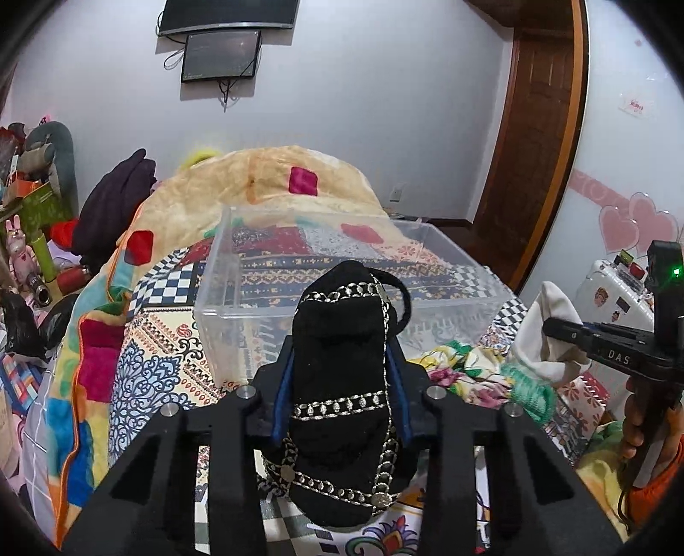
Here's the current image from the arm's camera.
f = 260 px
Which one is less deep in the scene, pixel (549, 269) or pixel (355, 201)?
pixel (355, 201)
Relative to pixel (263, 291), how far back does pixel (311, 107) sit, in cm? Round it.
~100cm
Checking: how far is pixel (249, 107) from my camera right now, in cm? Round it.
~115cm
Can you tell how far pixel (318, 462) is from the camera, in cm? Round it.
~8cm
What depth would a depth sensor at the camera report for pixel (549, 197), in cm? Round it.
~92cm
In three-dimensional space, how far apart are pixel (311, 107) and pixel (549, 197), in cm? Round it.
~135cm
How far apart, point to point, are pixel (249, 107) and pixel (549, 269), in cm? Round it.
~178cm
